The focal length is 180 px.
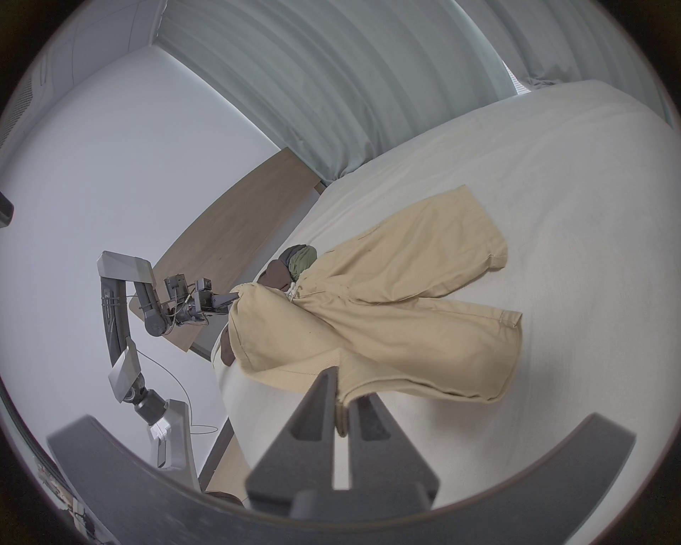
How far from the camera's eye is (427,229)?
0.290m

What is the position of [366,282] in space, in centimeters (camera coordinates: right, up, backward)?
(4.2, -1.5, -28.6)

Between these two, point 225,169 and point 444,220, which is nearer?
point 444,220

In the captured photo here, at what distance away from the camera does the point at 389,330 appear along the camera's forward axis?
0.688 feet

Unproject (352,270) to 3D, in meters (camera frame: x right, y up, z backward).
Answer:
(0.026, 0.006, -0.371)

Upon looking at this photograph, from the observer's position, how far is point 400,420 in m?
0.156

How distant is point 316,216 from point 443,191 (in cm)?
71.0

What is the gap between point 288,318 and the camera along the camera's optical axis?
28.7 centimetres

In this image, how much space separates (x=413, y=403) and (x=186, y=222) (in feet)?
4.071

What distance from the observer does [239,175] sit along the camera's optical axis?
106.6 cm

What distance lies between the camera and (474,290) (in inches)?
7.47

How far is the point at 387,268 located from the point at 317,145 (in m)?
1.328

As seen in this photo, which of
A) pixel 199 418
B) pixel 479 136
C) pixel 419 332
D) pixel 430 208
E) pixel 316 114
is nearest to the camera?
pixel 419 332

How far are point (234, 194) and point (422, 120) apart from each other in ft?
3.925

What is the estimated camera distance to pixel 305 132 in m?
1.133

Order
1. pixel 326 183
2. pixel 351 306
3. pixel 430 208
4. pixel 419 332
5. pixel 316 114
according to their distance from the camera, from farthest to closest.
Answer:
pixel 326 183 > pixel 316 114 > pixel 430 208 > pixel 351 306 > pixel 419 332

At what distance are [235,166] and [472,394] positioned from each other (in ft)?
4.913

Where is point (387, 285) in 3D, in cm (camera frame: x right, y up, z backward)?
(7.0, -1.7, -26.4)

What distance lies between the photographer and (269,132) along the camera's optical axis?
1.168m

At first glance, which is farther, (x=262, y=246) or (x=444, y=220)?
(x=262, y=246)

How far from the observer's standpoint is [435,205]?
0.319m

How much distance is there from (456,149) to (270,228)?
41.29 inches
